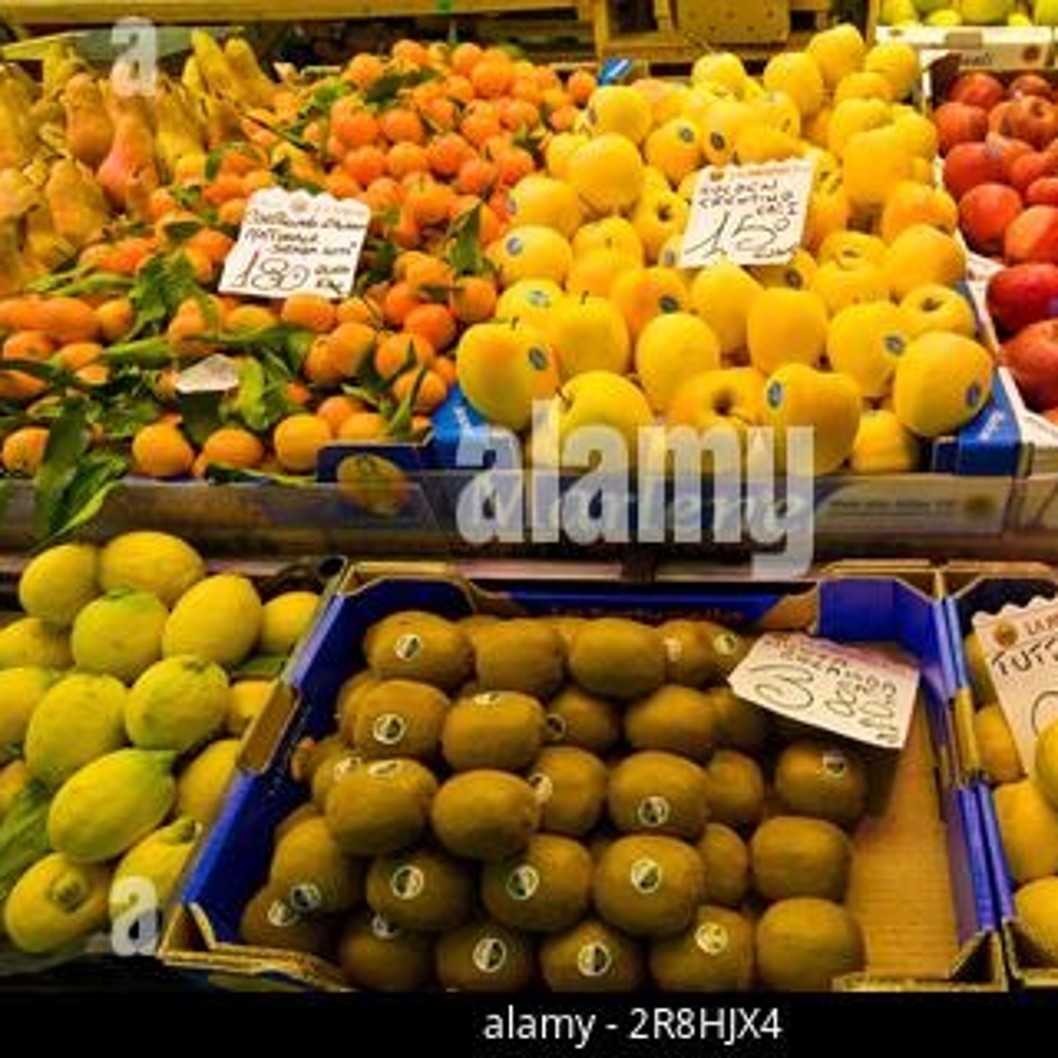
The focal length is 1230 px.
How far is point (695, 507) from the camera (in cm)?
84.2
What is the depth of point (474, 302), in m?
0.983
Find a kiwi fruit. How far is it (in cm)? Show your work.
Location: (808, 943)
Edges: (755, 950), (861, 937)
Span in pixels = √((861 - 755)² + (950 - 937)²) = 107 px
True span ≈ 5.6 cm
Depth = focal length · true span / span in pixels = 1230 · 5.6 / 107 = 64.4 cm
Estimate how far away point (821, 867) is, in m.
0.677
